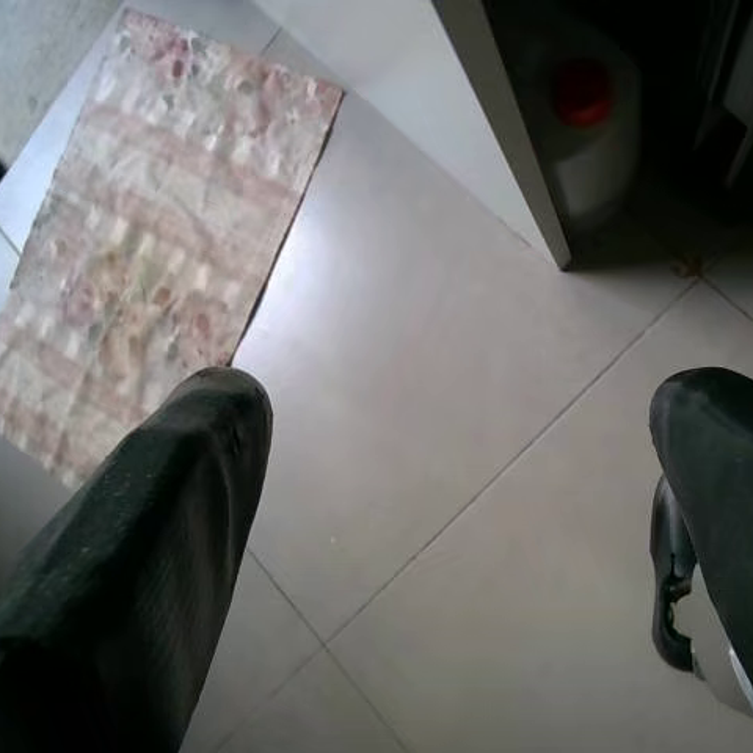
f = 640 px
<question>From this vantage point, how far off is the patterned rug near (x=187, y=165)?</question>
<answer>0.838 m.</answer>
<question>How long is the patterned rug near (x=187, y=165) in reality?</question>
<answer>0.625 m.</answer>
